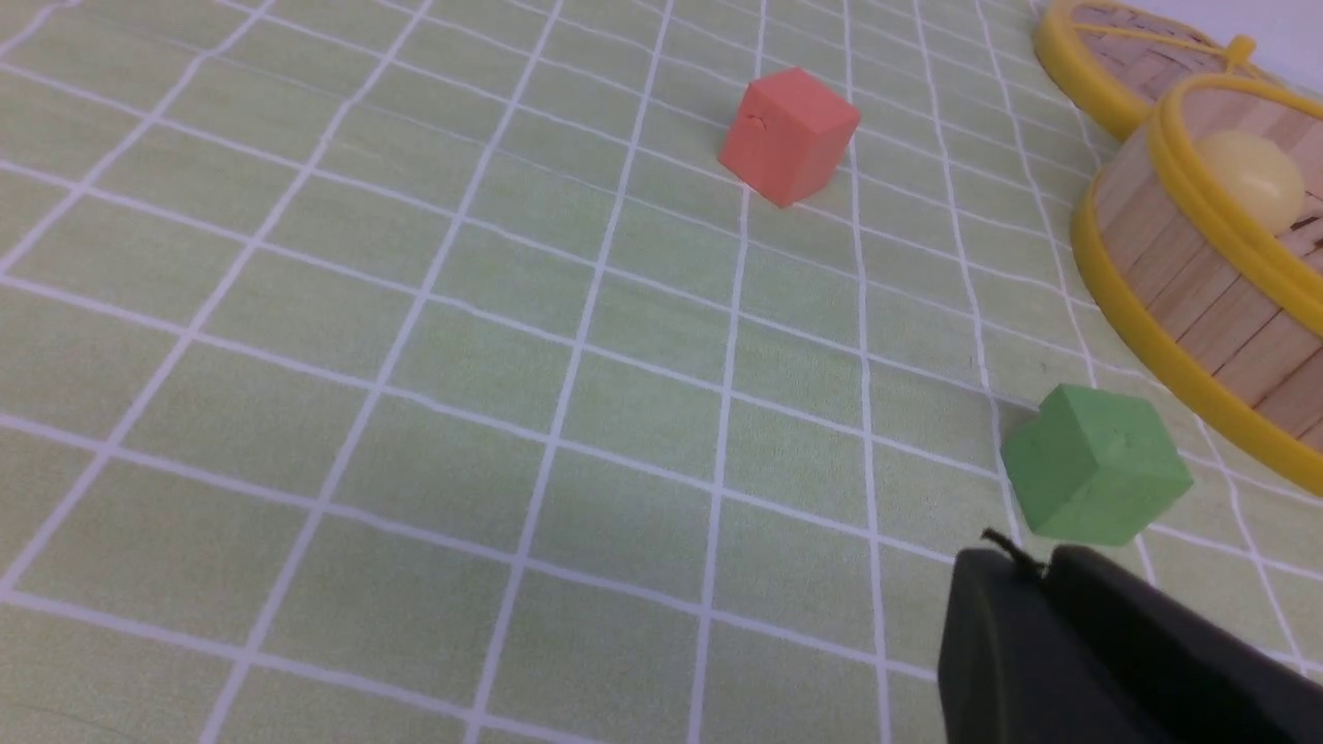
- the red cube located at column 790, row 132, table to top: 3.5 centimeters
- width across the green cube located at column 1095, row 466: 5.4 centimeters
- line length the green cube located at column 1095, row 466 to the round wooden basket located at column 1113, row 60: 38.1 centimeters
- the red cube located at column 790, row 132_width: 4.6 centimeters
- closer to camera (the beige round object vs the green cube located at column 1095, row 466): the green cube
